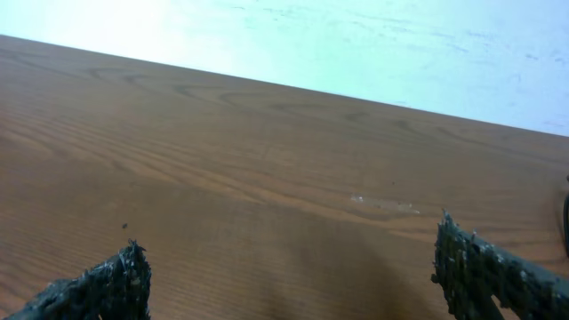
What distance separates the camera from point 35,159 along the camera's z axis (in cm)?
35.7

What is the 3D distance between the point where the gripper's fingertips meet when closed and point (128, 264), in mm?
47

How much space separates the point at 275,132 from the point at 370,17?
0.274 m

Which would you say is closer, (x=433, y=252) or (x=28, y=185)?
(x=433, y=252)

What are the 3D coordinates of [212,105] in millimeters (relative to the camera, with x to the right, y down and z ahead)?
(-124, -95, 513)

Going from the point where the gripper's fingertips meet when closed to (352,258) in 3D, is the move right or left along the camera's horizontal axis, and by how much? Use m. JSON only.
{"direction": "right", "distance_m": 0.071}

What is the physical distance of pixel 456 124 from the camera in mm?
547

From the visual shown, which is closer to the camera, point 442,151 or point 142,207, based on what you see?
point 142,207

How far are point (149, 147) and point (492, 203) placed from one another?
0.467 m

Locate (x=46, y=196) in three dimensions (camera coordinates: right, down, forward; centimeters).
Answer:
(-25.7, 4.1, 31.2)

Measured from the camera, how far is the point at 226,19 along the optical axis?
564 millimetres

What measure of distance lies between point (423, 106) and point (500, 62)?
0.141 meters

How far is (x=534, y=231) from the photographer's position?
0.340 m

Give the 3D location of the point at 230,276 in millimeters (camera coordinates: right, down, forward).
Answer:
(-46, 105, 259)

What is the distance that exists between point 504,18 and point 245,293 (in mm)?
573

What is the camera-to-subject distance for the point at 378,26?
514 mm

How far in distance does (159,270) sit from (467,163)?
0.449 m

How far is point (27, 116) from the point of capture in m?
0.431

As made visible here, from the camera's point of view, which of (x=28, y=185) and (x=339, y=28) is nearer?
(x=28, y=185)

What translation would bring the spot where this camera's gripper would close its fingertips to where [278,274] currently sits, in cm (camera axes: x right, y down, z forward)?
(-0.3, 7.1, 17.0)

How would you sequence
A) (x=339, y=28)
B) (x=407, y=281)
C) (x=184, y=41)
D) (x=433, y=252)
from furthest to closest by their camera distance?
(x=184, y=41) > (x=339, y=28) > (x=433, y=252) > (x=407, y=281)

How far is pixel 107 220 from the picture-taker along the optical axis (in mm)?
294

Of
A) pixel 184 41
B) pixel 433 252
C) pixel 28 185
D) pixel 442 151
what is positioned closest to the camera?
pixel 433 252

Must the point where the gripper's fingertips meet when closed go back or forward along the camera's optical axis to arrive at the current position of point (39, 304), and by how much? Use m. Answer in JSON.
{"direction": "back", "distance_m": 0.033}

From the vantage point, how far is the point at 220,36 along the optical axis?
23.07 inches

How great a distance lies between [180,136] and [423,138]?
1.310 feet

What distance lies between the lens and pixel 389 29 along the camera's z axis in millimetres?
514
